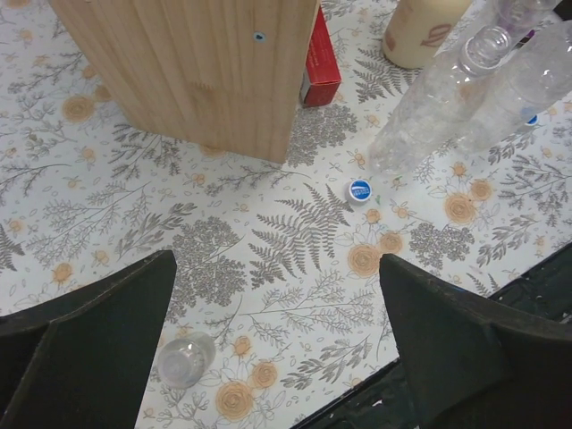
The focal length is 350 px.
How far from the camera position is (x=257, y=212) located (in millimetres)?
430

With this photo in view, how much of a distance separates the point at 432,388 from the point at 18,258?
454 millimetres

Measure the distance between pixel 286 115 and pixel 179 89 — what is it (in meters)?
0.106

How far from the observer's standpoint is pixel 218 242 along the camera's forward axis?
417 mm

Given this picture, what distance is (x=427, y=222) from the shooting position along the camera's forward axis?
17.39 inches

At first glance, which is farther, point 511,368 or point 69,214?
point 69,214

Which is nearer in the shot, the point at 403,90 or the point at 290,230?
the point at 290,230

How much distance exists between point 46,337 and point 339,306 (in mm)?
365

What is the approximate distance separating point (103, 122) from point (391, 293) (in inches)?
17.25

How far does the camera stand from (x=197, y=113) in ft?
1.222

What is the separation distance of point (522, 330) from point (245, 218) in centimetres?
37.0

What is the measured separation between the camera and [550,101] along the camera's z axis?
346 millimetres

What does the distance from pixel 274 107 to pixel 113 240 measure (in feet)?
0.801

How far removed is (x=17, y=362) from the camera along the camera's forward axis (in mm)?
66

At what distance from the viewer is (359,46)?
0.501 meters

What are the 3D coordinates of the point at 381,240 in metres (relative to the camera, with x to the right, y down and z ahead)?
(0.126, 0.028, 0.431)

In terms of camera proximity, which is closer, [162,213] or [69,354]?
[69,354]

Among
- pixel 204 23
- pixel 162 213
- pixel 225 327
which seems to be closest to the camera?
pixel 204 23

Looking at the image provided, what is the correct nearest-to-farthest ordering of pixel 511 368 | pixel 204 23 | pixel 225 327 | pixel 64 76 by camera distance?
pixel 511 368 → pixel 204 23 → pixel 225 327 → pixel 64 76

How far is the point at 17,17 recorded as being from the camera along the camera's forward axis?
0.476m

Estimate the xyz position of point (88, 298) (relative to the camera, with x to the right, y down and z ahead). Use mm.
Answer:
(-50, 21, 91)

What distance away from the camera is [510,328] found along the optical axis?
0.070 meters

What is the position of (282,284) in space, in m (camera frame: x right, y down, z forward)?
(0.005, 0.078, 0.410)
